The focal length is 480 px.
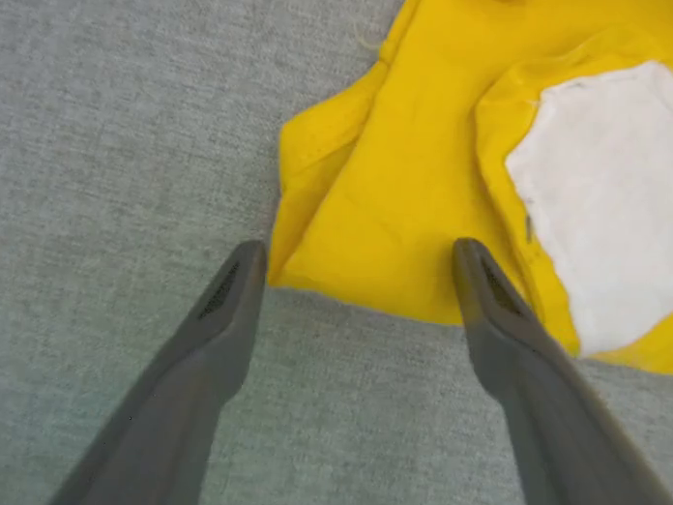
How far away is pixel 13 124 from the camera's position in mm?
107

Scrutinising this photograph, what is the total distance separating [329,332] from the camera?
4.57 inches

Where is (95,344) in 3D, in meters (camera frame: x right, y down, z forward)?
(-0.055, 0.021, 0.109)

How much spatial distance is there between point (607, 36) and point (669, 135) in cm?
3.1

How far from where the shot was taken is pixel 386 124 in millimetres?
117

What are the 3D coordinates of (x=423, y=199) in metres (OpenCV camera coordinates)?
(0.021, -0.013, 0.116)

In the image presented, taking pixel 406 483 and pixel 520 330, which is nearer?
pixel 520 330

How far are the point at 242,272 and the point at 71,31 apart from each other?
0.074 metres

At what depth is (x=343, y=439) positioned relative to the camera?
0.116 m

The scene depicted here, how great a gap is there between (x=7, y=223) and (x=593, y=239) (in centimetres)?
13.9

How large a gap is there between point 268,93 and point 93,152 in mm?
44

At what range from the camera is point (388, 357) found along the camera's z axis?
4.66 inches

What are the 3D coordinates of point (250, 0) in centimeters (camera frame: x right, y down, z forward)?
(-2.2, -6.4, 11.6)

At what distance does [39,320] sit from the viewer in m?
0.107

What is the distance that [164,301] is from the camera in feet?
0.364

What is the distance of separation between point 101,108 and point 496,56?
0.333 feet

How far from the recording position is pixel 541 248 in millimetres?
112

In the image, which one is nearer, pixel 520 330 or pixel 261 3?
pixel 520 330

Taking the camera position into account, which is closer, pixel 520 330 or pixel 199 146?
pixel 520 330

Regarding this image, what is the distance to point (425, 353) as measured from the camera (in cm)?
12.0

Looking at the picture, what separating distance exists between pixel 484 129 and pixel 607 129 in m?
0.033
